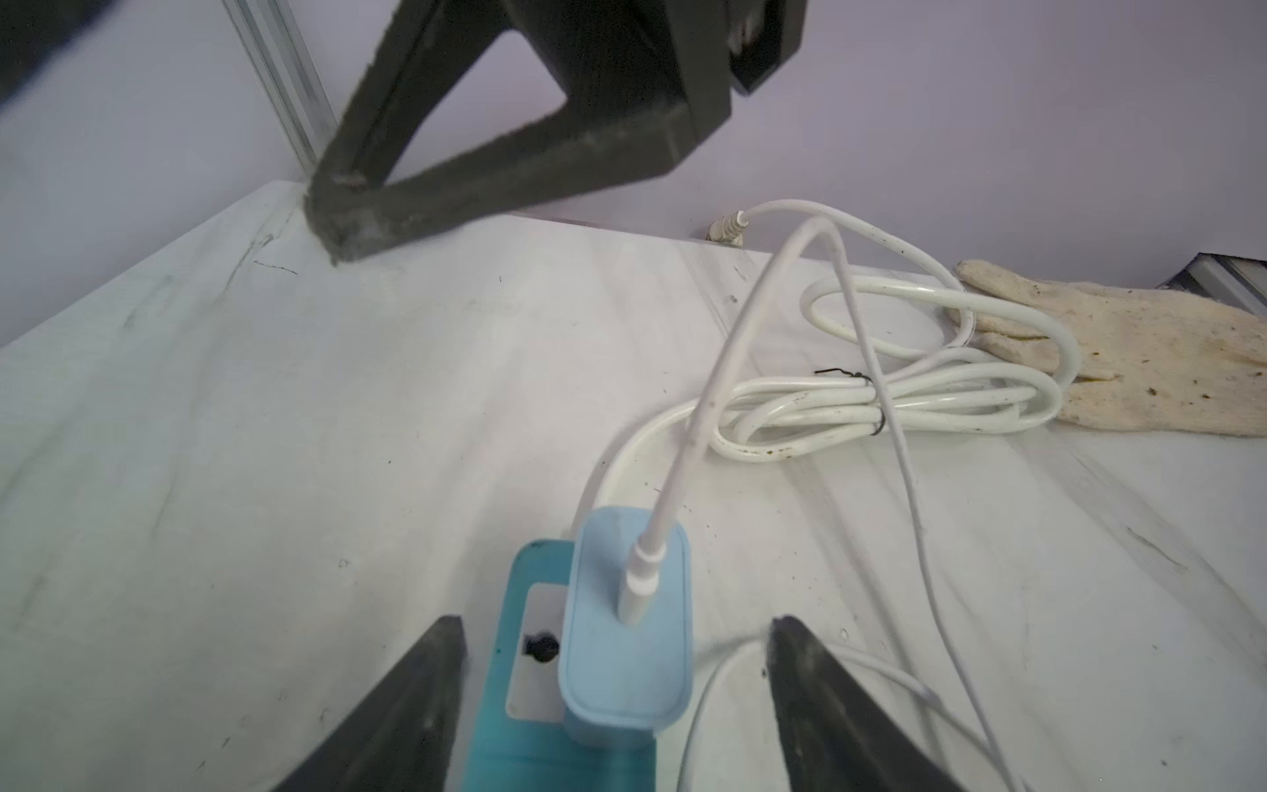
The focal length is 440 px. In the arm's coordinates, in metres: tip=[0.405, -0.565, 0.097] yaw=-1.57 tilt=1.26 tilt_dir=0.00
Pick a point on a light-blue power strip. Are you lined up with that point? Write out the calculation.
Light-blue power strip: pixel (493, 747)
Where the gripper would land if lowered straight down: (627, 640)
Offset right in the picture ≈ -0.036 m
Offset up in the picture ≈ -0.011 m
Picture right, in the arm's axes = (cos(yaw), sin(yaw)) = (cos(-1.57), sin(-1.57)) = (0.001, -1.000)
Picture up, in the arm's axes = (-sin(yaw), cos(yaw)) = (1.000, 0.001)
Move = offset right × picture right + offset up × picture up = -0.036 × (0.001, -1.000) + (-0.011) × (1.000, 0.001) = (-0.011, 0.036) m
Goal = tip + move = (0.405, -0.565) + (-0.011, 0.036) = (0.394, -0.529) m
Distance to move = √((-0.011)² + 0.036²) = 0.038 m
Lined up (within 0.02 m)? 0.038 ≥ 0.02, so no
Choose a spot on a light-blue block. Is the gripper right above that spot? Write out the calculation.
Light-blue block: pixel (621, 678)
Where the gripper would land if lowered straight down: (627, 640)
Offset right in the picture ≈ -0.001 m
Offset up in the picture ≈ -0.007 m
Picture right, in the arm's axes = (cos(yaw), sin(yaw)) = (cos(-1.57), sin(-1.57)) = (0.001, -1.000)
Picture up, in the arm's axes = (-sin(yaw), cos(yaw)) = (1.000, 0.001)
Move = offset right × picture right + offset up × picture up = -0.001 × (0.001, -1.000) + (-0.007) × (1.000, 0.001) = (-0.007, 0.001) m
Goal = tip + move = (0.405, -0.565) + (-0.007, 0.001) = (0.398, -0.564) m
Distance to move = √((-0.007)² + 0.001²) = 0.007 m
Lined up (within 0.02 m)? 0.007 < 0.02, so yes
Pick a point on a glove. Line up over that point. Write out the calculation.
Glove: pixel (1130, 356)
Where the gripper would land if lowered straight down: (627, 640)
Offset right in the picture ≈ 0.297 m
Offset up in the picture ≈ 0.164 m
Picture right, in the arm's axes = (cos(yaw), sin(yaw)) = (cos(-1.57), sin(-1.57)) = (0.001, -1.000)
Picture up, in the arm's axes = (-sin(yaw), cos(yaw)) = (1.000, 0.001)
Move = offset right × picture right + offset up × picture up = 0.297 × (0.001, -1.000) + 0.164 × (1.000, 0.001) = (0.164, -0.297) m
Goal = tip + move = (0.405, -0.565) + (0.164, -0.297) = (0.569, -0.862) m
Distance to move = √(0.164² + (-0.297)²) = 0.339 m
Lined up before moving (within 0.02 m)? 0.339 ≥ 0.02, so no
